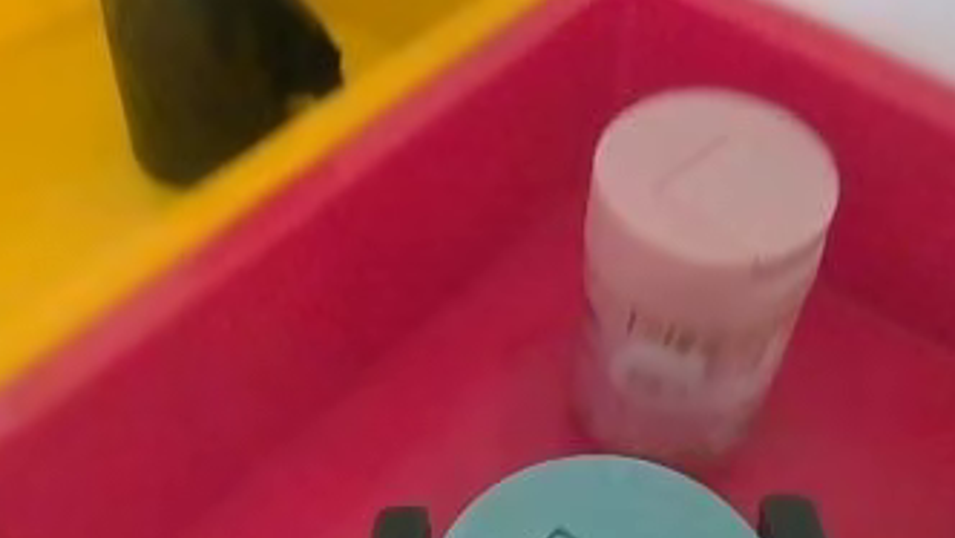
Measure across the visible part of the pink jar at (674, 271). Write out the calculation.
Actual size ~ 4.4 cm
Endpoints: (589, 253), (802, 300)
Apparent size = sqrt((802 - 589)**2 + (300 - 253)**2) = 218 px
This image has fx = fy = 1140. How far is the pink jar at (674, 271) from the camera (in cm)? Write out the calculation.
Depth = focal length * actual size / apparent size = 1140 * 4.4 / 218 = 23.0 cm
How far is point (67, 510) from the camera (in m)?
0.22
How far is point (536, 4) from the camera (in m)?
0.28
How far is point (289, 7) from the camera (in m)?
0.29
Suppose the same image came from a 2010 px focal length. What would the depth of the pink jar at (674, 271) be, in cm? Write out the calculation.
Depth = focal length * actual size / apparent size = 2010 * 4.4 / 218 = 40.6 cm
